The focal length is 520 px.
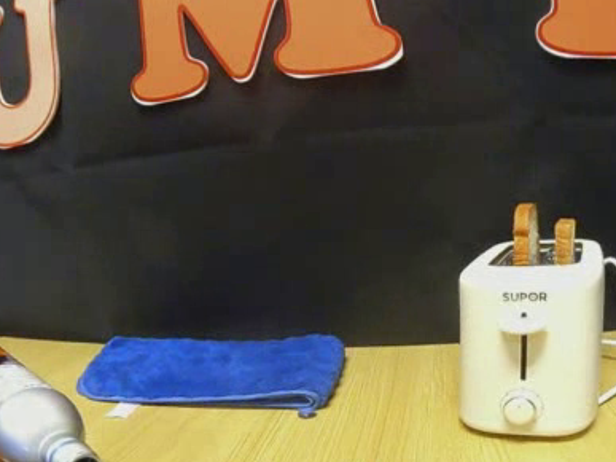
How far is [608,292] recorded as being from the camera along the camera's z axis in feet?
1.66

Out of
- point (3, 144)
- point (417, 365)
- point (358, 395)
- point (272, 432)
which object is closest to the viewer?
point (272, 432)

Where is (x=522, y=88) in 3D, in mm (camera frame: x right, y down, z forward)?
(225, -173, 482)

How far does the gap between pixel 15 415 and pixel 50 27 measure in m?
0.67

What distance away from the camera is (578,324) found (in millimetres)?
324

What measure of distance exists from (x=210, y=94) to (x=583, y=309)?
484mm

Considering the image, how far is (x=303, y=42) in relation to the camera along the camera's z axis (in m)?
0.54

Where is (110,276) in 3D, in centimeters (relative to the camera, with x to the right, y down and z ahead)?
(-28.7, 7.2, 69.5)

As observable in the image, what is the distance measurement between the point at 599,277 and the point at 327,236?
32.9cm

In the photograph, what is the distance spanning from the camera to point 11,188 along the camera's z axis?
0.72m

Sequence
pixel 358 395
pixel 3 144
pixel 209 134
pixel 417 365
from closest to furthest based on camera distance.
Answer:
pixel 358 395, pixel 417 365, pixel 209 134, pixel 3 144

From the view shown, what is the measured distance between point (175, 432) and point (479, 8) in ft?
1.91

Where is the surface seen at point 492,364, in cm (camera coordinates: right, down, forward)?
(14.3, 11.5, 36.1)

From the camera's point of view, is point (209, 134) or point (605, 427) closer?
point (605, 427)

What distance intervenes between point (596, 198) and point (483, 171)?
0.432 ft

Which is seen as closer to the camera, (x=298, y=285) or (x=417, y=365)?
(x=417, y=365)

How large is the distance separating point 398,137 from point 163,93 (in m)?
0.30

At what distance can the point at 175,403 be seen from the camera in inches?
20.01

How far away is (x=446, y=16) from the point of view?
0.49 meters

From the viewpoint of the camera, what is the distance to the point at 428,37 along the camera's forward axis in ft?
1.63

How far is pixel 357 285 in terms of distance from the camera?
597 mm

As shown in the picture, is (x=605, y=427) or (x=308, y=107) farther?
(x=308, y=107)

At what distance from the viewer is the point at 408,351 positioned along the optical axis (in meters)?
0.59
